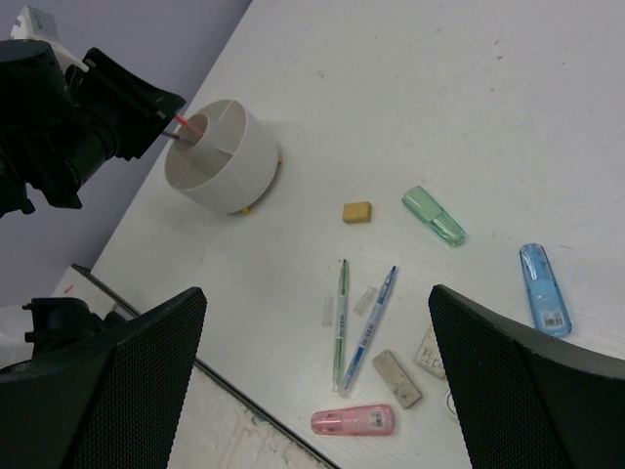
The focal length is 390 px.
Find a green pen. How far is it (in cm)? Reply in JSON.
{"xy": [342, 303], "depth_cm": 42.5}
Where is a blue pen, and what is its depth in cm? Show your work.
Location: (378, 308)
Edges: (342, 395), (396, 266)
Apparent span = √((396 − 342)² + (395 − 266)²) = 140 px
True span ≈ 14.4 cm
Depth = focal length × true span ÷ apparent span = 390 × 14.4 ÷ 140 = 40.1 cm
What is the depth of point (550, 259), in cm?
34.7
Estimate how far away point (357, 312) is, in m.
0.42
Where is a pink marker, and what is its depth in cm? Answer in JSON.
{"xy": [367, 420], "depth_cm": 35.7}
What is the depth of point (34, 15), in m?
0.36
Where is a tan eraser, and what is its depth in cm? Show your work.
Location: (356, 212)
Edges: (342, 213), (371, 211)
Apparent span = √((371 − 342)² + (213 − 211)²) = 29 px
True span ≈ 3.5 cm
Depth = focal length × true span ÷ apparent span = 390 × 3.5 ÷ 29 = 47.1 cm
